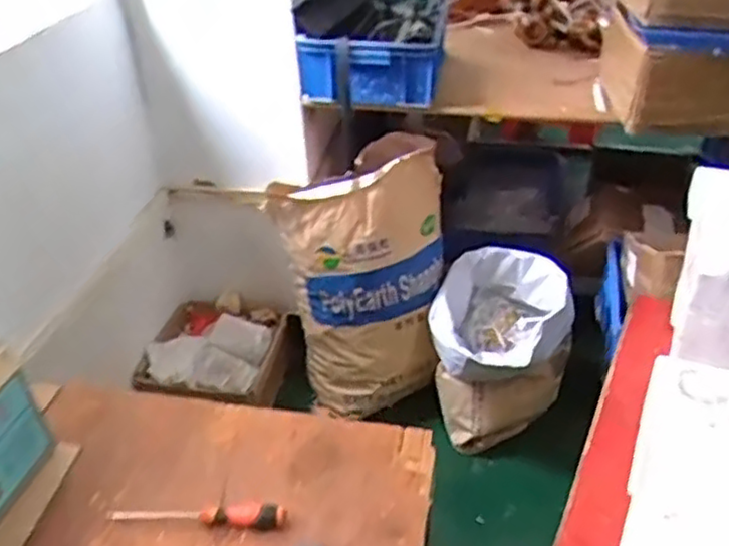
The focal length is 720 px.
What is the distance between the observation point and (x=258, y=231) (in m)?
1.850

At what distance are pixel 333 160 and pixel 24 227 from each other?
25.47 inches

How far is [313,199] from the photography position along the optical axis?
1.506 m

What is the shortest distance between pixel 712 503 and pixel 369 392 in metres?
1.120

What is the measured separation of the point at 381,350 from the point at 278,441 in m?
0.728

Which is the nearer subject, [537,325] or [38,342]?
[38,342]

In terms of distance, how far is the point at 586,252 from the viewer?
1.984 m

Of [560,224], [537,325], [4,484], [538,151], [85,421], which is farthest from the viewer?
[538,151]

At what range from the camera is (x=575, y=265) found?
2.109 meters

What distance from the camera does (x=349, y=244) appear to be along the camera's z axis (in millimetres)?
1522

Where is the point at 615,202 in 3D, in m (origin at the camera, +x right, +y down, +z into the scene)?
(0.625, -0.177, 1.787)

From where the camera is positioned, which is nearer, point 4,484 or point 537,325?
point 4,484

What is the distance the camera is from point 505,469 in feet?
5.550

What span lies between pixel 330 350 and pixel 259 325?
0.200 m

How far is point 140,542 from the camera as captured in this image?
2.770 feet

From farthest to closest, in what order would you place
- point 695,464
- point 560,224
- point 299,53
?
1. point 560,224
2. point 299,53
3. point 695,464

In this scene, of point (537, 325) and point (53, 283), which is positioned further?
point (537, 325)

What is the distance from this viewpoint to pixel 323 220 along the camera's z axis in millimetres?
1531

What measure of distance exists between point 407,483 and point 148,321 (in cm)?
118.1

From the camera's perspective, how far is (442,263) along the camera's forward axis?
172.6 cm

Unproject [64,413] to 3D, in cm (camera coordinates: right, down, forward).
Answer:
(-41.2, 19.3, 98.6)

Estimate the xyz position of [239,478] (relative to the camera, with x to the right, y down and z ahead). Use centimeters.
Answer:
(-16.7, 27.5, 95.9)

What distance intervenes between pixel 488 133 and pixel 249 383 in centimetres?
109.8
